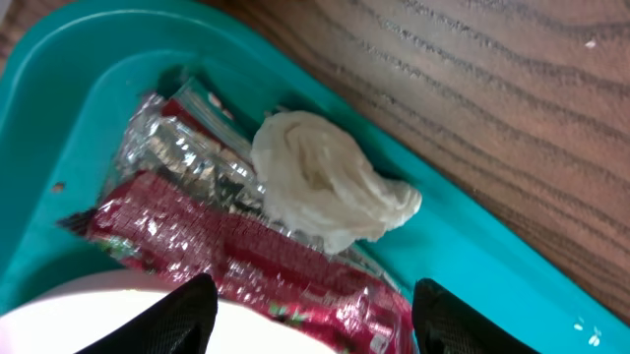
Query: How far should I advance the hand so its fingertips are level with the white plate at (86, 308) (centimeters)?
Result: 1.7 centimeters
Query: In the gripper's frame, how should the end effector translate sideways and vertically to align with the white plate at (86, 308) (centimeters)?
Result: left by 8.9 centimeters / down by 2.8 centimeters
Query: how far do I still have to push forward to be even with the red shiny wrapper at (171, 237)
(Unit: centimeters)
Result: 0.6 centimeters
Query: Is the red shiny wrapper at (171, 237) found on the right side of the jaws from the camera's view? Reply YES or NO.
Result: NO
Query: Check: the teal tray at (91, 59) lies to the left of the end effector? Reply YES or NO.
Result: YES
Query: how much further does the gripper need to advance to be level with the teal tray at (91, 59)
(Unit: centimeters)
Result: 2.5 centimeters
